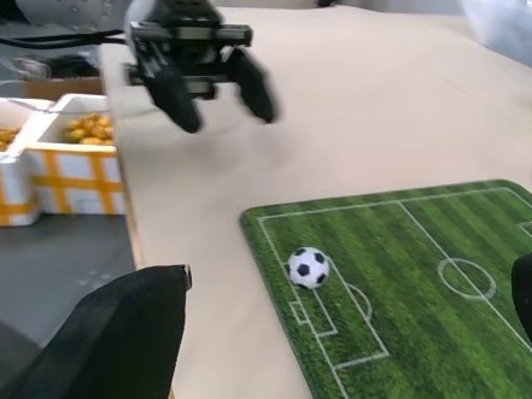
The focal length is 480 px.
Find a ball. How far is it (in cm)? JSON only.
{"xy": [308, 264], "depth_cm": 25.6}
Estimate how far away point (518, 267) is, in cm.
9.6
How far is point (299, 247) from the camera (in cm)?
28.7
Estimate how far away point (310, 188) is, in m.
0.347
